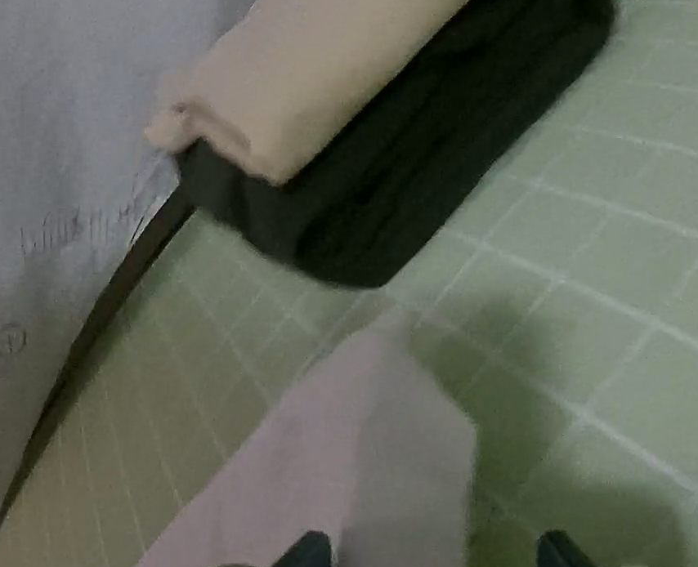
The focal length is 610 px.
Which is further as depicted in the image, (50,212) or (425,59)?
(50,212)

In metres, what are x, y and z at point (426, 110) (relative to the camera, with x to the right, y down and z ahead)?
(0.032, -0.078, 0.263)

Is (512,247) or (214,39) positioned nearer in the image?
(512,247)

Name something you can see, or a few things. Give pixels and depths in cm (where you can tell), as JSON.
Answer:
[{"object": "folded beige garment", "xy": [360, 47], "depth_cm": 23.7}, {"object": "white garment", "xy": [377, 448]}]

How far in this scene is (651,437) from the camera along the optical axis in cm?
14.9

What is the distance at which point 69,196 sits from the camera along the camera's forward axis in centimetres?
45.1

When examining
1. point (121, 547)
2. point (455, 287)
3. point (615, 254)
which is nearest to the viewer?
point (615, 254)

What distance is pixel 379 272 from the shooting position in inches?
10.51

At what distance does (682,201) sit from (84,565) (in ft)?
1.250

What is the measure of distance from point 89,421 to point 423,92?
1.163 feet

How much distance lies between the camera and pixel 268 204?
27.1 cm

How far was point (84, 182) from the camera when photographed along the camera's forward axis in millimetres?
453

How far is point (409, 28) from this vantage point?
0.242 m

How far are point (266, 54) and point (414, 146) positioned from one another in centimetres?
7.7

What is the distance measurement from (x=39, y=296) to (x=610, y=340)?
1.468 feet

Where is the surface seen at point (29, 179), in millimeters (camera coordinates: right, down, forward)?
(-253, -91, 431)

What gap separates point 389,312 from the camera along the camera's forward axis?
0.848ft

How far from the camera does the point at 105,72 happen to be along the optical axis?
42.7 centimetres
